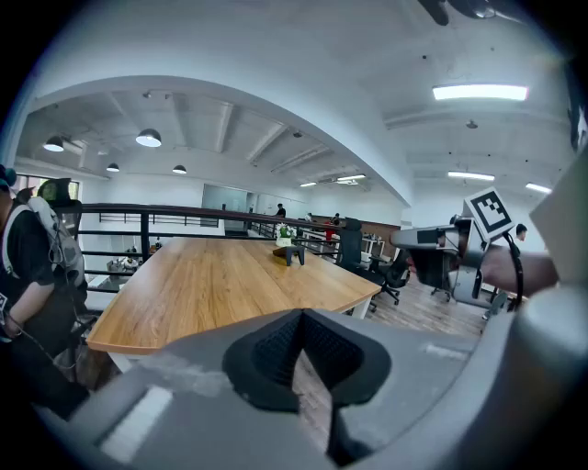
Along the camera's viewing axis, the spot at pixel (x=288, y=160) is 470.5 centimeters out.
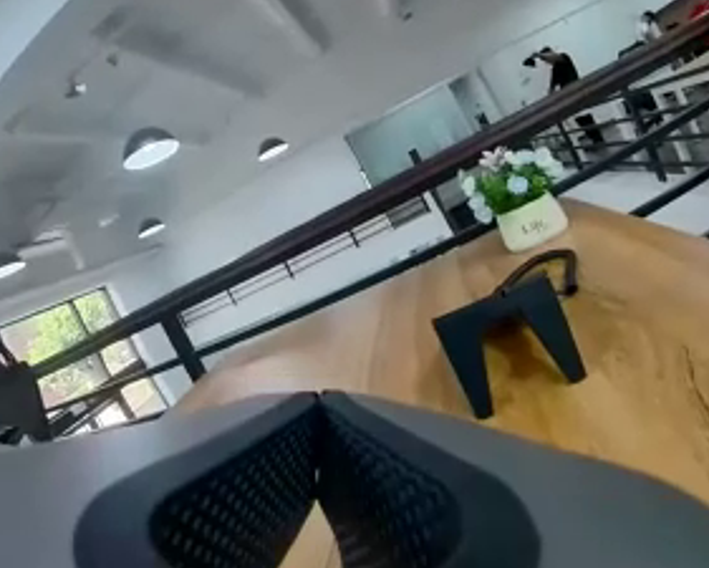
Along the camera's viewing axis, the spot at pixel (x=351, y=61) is 495.1 centimeters out.
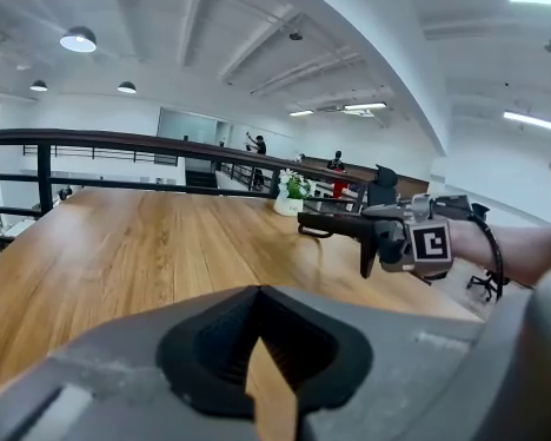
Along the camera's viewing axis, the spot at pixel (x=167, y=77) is 336.2 centimeters out.
